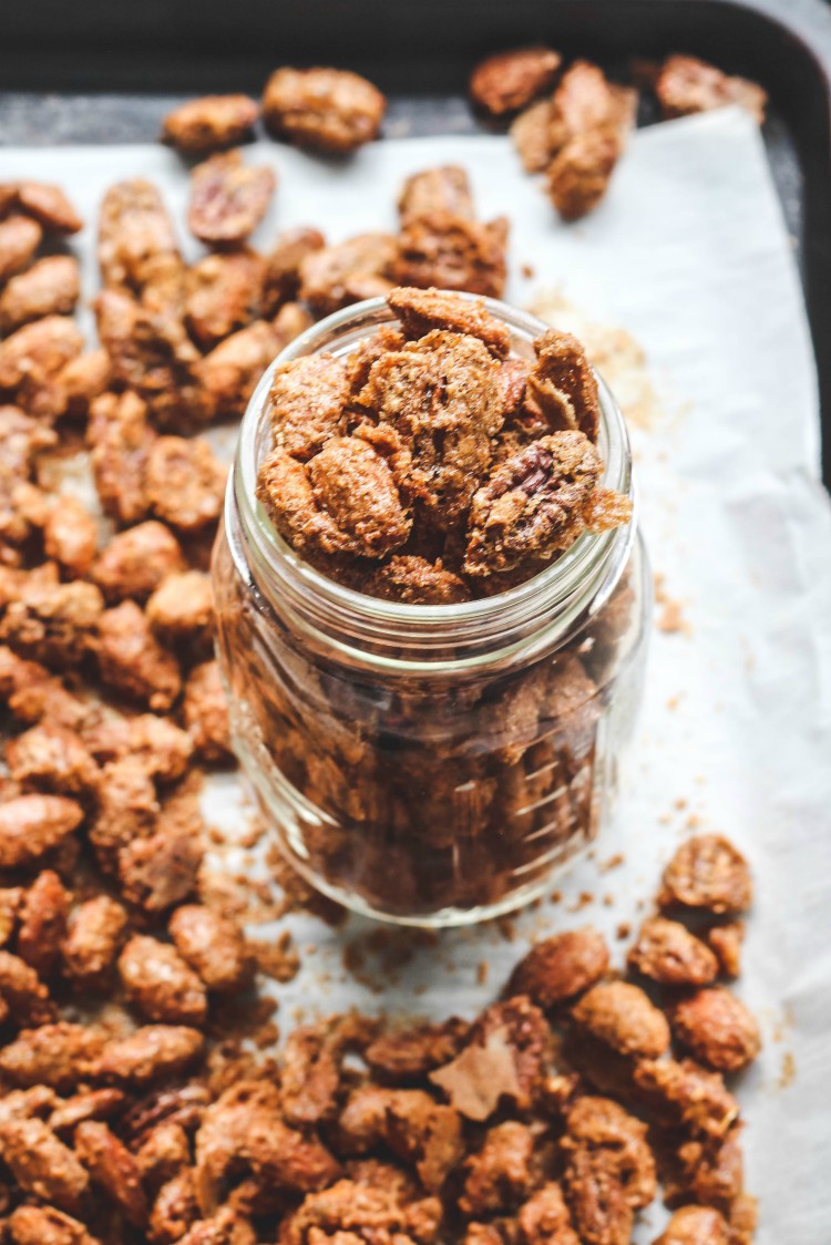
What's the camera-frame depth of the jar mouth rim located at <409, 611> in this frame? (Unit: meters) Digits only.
0.329
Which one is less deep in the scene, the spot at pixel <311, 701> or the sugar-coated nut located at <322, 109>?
spot at pixel <311, 701>
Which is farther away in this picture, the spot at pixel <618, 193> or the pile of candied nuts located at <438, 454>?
spot at pixel <618, 193>
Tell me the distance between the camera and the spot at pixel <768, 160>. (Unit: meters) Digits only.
0.522
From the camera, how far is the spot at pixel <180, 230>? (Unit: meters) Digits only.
0.505
